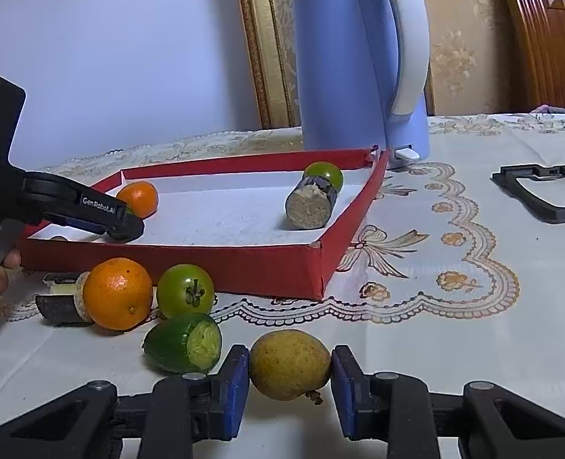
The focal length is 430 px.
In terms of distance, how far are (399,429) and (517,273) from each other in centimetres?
20.3

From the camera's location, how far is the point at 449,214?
12.67 inches

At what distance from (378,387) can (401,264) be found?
18.1 centimetres

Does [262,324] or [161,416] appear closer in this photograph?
[161,416]

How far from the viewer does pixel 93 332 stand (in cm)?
25.4

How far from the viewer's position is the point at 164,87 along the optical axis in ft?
3.538

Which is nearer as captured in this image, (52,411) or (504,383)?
(52,411)

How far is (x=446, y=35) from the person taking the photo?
0.961 metres

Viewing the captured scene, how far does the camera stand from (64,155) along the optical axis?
1.146m

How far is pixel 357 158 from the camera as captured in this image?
396 millimetres

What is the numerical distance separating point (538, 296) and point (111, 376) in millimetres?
238

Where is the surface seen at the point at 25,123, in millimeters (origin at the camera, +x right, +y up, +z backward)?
(-762, 323, -1105)

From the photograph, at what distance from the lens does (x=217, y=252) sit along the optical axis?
251 millimetres

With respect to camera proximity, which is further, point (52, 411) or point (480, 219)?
point (480, 219)

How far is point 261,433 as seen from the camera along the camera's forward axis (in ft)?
0.529

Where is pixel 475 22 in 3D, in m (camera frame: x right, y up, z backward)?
(0.488, 0.535, -0.943)

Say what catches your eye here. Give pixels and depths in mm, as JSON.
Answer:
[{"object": "yellow-brown fruit", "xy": [289, 362], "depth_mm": 128}, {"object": "tray", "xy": [177, 260], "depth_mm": 265}, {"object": "green tomato", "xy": [186, 290], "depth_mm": 233}]

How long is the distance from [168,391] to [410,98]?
0.380m
